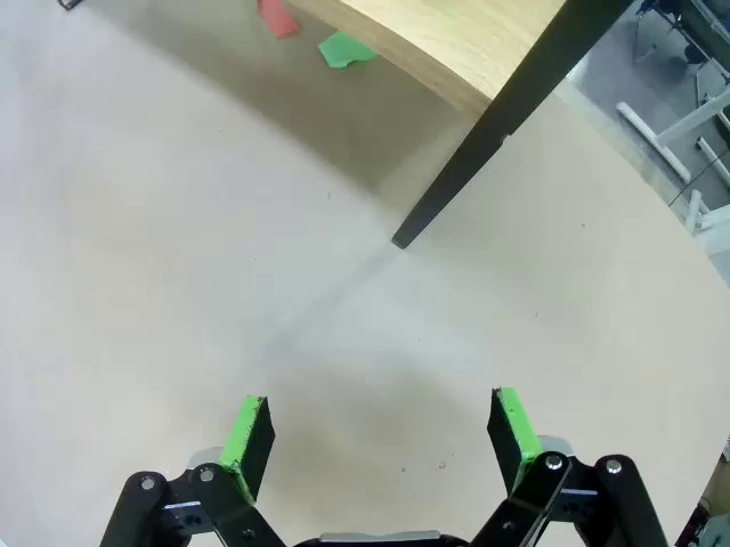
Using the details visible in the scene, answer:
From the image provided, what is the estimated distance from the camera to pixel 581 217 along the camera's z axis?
0.292 metres

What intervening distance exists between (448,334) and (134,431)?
219 mm

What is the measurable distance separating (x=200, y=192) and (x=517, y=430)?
23.9cm

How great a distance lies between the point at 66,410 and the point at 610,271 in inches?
16.56

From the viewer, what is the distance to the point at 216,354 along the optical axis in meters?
0.243

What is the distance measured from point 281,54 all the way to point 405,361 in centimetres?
24.7

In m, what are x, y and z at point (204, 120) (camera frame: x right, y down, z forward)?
(-0.115, -0.118, 0.265)

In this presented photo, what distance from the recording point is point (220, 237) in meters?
0.254

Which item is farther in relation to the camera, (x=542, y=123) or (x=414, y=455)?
(x=542, y=123)

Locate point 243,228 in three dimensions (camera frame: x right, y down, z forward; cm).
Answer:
(-7.9, -3.6, 25.7)

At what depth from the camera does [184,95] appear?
0.265 m

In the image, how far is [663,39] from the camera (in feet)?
4.885

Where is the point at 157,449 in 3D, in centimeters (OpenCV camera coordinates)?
(-13.4, 10.7, 22.9)

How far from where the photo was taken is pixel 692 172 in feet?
4.514

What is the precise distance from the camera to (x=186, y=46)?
0.893 feet

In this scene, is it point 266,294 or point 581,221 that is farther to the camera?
point 581,221

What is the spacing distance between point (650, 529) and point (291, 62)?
1.097 ft

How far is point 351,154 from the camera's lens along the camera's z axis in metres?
0.275

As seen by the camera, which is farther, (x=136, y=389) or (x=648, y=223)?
(x=648, y=223)

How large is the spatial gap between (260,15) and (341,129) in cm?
13.6

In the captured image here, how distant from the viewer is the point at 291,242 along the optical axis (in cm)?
26.0
